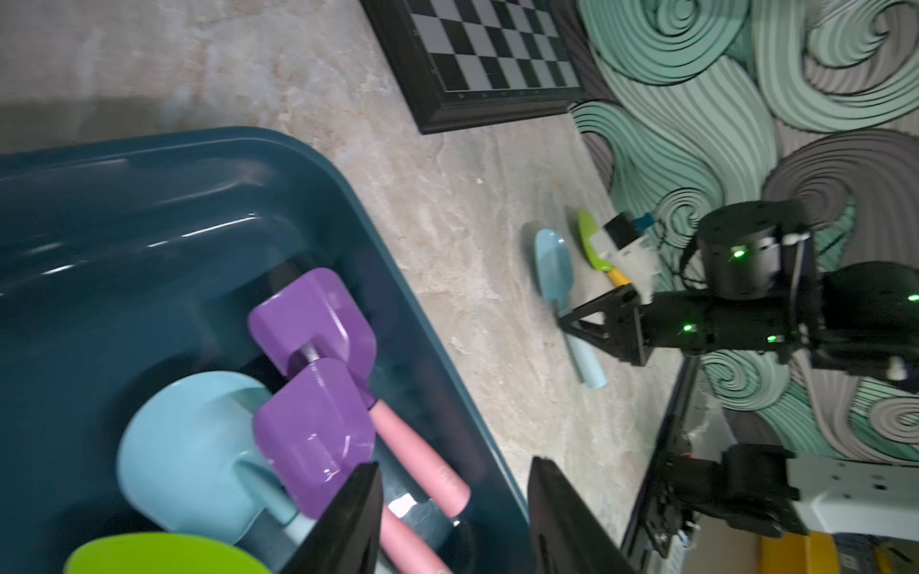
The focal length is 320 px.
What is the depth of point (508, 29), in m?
0.43
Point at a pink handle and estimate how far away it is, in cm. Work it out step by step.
Position in the image: (432, 473)
Opposite edges: (373, 406), (464, 508)
Span in pixels = sqrt((464 - 373)^2 + (508 - 406)^2) = 137 px
Physical span ≈ 10.0 cm
Distance = focal length * physical span / span in pixels = 320 * 10.0 / 137 = 23.4 cm
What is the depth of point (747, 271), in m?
0.26
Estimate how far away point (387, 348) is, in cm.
25.2
